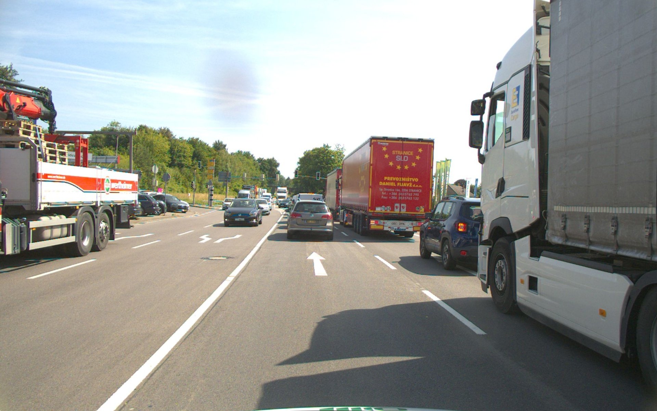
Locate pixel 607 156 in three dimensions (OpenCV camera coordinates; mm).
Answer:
(2521, -402, 5085)

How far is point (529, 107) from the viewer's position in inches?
279

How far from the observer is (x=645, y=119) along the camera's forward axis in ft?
14.7

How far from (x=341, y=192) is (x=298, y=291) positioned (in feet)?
88.6

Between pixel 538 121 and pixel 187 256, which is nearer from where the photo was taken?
pixel 538 121

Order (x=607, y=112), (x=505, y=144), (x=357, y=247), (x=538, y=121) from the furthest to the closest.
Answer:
1. (x=357, y=247)
2. (x=505, y=144)
3. (x=538, y=121)
4. (x=607, y=112)

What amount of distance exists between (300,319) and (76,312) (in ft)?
9.83

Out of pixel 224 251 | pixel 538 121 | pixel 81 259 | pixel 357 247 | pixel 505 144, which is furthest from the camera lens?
pixel 357 247

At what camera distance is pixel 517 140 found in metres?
7.43

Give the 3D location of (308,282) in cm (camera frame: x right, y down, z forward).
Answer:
(-46, 141, 1018)

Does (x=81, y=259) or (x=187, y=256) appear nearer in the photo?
(x=81, y=259)

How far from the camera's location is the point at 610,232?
4.97m

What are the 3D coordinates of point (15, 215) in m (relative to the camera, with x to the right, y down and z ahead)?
(-5.95, 0.24, 10.32)

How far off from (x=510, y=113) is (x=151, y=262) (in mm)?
8773

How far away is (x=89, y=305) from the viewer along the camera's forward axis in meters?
7.83

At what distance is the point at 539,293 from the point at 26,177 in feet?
35.3

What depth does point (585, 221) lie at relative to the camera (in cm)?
550

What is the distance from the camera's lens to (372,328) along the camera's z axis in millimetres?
6678

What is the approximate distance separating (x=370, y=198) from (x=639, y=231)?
17172 millimetres

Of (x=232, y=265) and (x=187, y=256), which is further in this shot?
(x=187, y=256)

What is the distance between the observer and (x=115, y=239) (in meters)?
16.2

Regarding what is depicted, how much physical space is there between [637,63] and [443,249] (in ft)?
28.4

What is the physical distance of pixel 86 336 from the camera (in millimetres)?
6080
